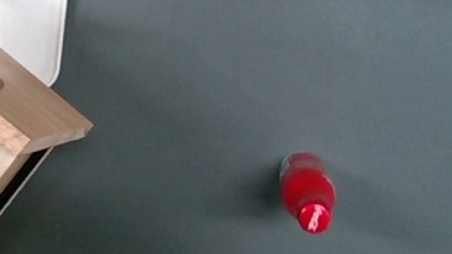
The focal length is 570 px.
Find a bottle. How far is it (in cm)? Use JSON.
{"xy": [307, 190], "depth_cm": 51.4}
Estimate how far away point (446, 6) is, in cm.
64.1
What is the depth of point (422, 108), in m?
0.651
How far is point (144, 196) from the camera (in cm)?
68.2
